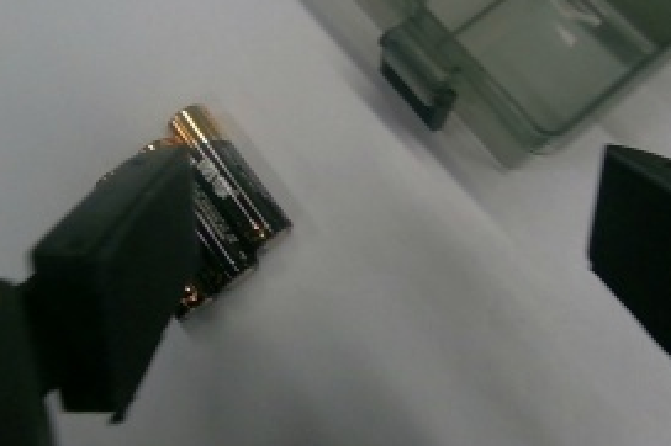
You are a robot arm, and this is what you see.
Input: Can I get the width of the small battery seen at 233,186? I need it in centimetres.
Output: It measures about 1.5 centimetres.
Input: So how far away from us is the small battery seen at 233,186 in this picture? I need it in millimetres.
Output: Looks like 157 millimetres.
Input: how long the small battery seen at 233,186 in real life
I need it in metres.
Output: Roughly 0.050 metres at its longest.
